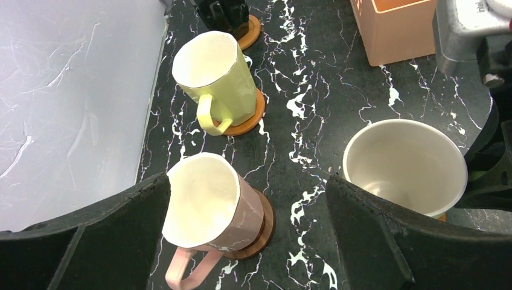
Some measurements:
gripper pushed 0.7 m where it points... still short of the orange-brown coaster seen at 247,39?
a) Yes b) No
b)
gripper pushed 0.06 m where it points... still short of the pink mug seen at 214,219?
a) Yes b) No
b)
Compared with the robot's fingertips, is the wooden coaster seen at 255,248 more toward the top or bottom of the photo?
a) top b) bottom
b)
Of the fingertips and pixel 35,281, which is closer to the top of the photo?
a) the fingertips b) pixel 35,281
a)
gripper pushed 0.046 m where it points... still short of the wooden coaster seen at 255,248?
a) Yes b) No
b)
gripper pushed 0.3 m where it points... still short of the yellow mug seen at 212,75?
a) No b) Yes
a)
